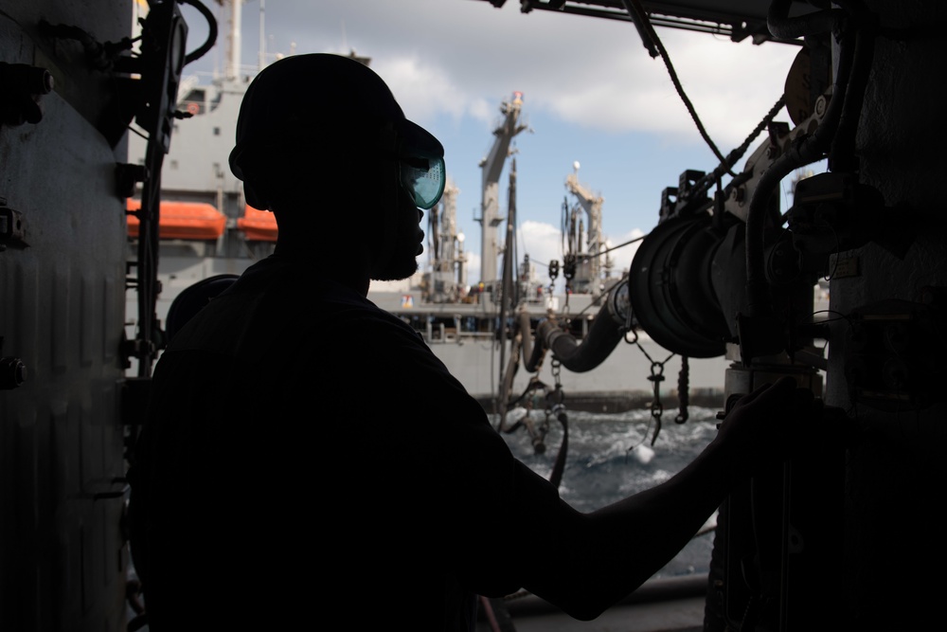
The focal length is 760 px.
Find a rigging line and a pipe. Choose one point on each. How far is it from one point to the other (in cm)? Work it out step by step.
Rigging line: at (739, 150), depth: about 231.4 cm
Pipe: at (589, 345), depth: about 394.3 cm
Gap in the image plane: about 68.6 cm
Depth gap = 394.3 - 231.4 = 162.9 cm
Total distance = sqrt(gap in the image plane^2 + depth gap^2) = sqrt(68.6^2 + 162.9^2) = 176.8 cm
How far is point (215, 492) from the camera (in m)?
1.41
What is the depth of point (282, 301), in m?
1.44
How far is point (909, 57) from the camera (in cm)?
162.1
